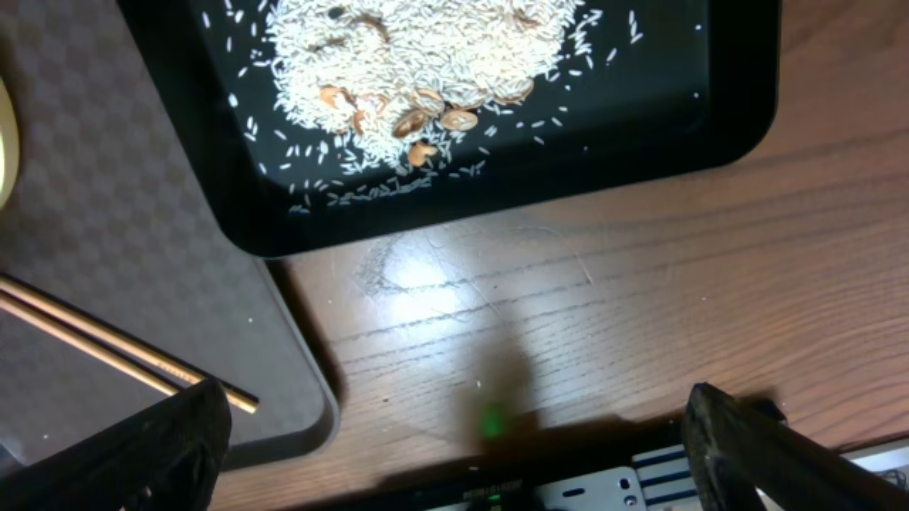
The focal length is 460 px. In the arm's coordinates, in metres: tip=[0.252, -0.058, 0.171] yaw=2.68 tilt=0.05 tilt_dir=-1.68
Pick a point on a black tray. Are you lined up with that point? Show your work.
Black tray: at (673, 107)
Where the gripper would land: (457, 209)
Gap right in the image ≈ 0.113 m
Gap up in the image ≈ 0.051 m
Image right, in the arm's axes = (cos(yaw), sin(yaw)) = (cos(2.68), sin(2.68)) = (-0.895, 0.445)
Image up, in the arm's axes = (-sin(yaw), cos(yaw)) = (-0.445, -0.895)
Move = gap right × image right + gap up × image up = 0.113 × (-0.895, 0.445) + 0.051 × (-0.445, -0.895) = (-0.124, 0.005) m
Goal = tip + move = (0.252, -0.058) + (-0.124, 0.005) = (0.128, -0.053) m
Distance to move = √((-0.124)² + 0.005²) = 0.124 m
Lined up (within 0.02 m)? 0.124 ≥ 0.02, so no
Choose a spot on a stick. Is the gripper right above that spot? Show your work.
Stick: at (61, 312)
Where the gripper would land: (457, 209)
Gap right in the image ≈ -0.265 m
Gap up in the image ≈ -0.085 m
Image right, in the arm's axes = (cos(yaw), sin(yaw)) = (cos(2.68), sin(2.68)) = (-0.895, 0.445)
Image up, in the arm's axes = (-sin(yaw), cos(yaw)) = (-0.445, -0.895)
Move = gap right × image right + gap up × image up = -0.265 × (-0.895, 0.445) + (-0.085) × (-0.445, -0.895) = (0.275, -0.042) m
Goal = tip + move = (0.252, -0.058) + (0.275, -0.042) = (0.527, -0.100) m
Distance to move = √(0.275² + (-0.042)²) = 0.278 m
Lined up (within 0.02 m)? 0.278 ≥ 0.02, so no
